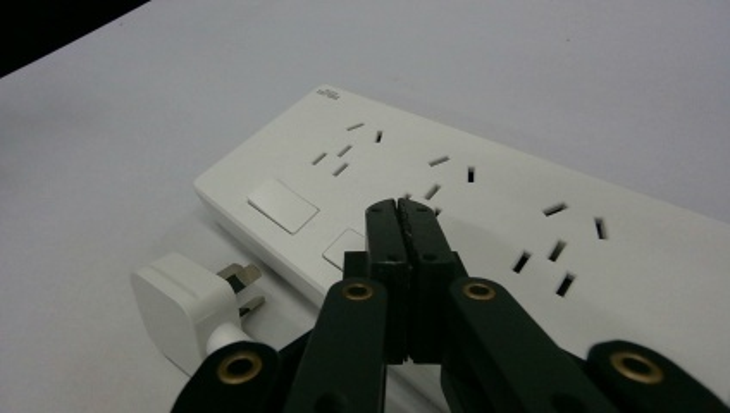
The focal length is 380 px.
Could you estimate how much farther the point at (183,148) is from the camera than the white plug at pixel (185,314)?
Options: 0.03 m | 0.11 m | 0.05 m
0.11 m
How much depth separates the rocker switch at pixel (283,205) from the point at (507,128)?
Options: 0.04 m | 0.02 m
0.04 m
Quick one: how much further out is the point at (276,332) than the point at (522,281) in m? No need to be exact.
0.03 m
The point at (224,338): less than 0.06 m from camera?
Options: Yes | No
No
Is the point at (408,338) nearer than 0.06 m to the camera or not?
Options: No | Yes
No
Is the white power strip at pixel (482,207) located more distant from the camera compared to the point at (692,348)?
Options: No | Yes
Yes
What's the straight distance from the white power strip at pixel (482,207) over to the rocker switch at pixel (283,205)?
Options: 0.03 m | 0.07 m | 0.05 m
0.07 m
